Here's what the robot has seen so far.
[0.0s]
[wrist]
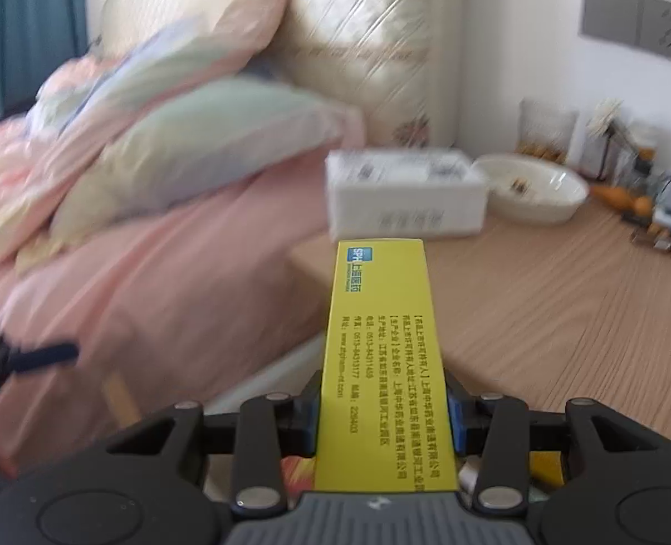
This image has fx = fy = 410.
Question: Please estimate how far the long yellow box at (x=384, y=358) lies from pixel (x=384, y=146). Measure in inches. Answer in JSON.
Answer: {"result_in": 21.3}

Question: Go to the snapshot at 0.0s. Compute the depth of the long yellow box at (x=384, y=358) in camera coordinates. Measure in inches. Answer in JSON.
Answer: {"result_in": 4.8}

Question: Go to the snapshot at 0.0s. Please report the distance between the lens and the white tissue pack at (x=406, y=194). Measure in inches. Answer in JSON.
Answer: {"result_in": 12.9}

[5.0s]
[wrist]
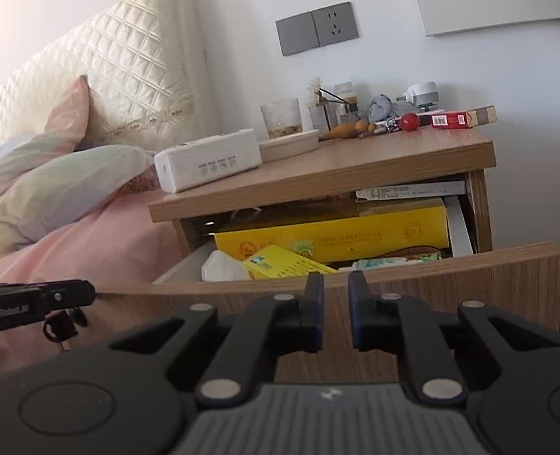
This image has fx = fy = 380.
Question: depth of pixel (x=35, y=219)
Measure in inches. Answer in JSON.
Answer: {"result_in": 19.4}

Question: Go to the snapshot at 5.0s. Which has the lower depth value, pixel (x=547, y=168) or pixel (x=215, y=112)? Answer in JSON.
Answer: {"result": "pixel (x=547, y=168)"}

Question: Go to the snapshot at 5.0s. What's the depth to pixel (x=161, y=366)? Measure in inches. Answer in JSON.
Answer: {"result_in": 2.6}

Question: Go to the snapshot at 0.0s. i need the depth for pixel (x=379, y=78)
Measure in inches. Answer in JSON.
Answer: {"result_in": 22.0}

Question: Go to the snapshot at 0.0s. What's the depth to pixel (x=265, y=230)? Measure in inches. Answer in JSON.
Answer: {"result_in": 17.8}

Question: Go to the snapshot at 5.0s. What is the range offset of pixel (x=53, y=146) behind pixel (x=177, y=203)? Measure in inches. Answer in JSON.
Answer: {"result_in": 9.4}

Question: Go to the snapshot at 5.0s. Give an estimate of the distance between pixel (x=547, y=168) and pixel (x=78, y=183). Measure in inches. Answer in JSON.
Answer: {"result_in": 35.5}

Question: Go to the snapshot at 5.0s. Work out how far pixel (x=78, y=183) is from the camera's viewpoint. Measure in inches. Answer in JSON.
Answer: {"result_in": 21.2}

